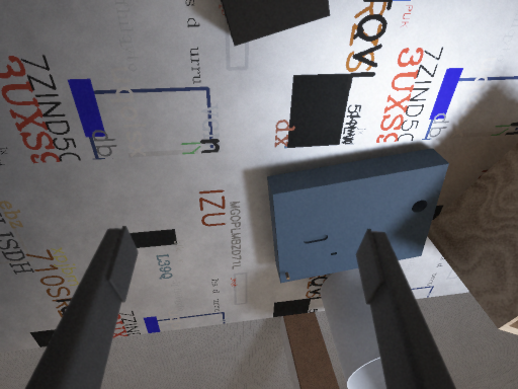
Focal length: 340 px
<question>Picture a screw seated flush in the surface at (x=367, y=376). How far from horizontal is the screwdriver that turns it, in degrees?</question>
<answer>2</answer>
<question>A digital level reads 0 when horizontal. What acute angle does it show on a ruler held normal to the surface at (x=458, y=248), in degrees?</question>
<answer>0</answer>
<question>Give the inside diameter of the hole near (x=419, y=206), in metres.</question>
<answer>0.02</answer>
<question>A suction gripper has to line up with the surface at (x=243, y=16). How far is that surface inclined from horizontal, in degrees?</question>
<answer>0</answer>
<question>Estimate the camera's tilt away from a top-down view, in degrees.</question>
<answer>39</answer>
